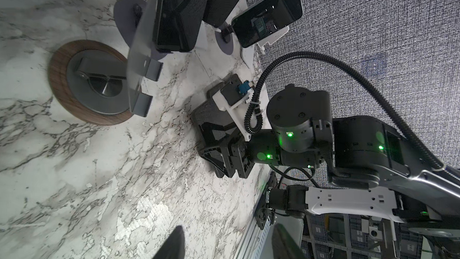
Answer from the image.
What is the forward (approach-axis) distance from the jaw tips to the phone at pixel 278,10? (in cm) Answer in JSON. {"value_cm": 37.2}
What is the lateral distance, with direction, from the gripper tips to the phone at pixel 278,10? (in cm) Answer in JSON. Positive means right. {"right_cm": 11.1}
